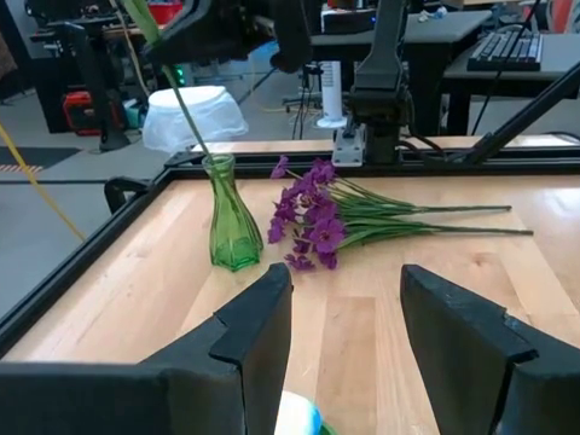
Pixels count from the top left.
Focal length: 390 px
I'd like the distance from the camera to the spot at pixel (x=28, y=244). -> About 2309 mm from the camera.
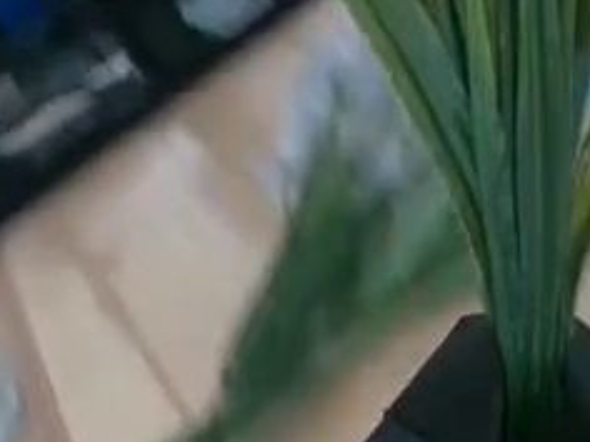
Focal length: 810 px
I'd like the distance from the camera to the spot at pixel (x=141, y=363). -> About 383 mm from the camera.
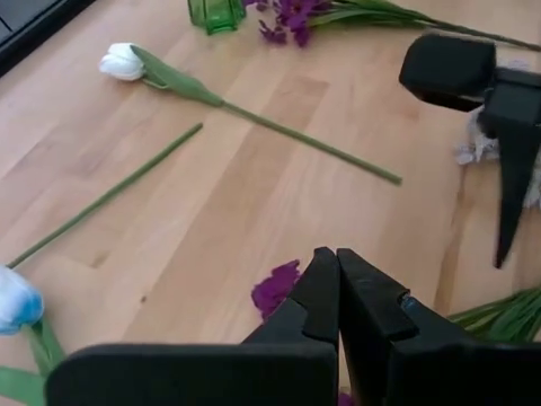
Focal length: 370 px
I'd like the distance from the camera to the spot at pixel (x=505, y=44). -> About 371 mm from the camera.
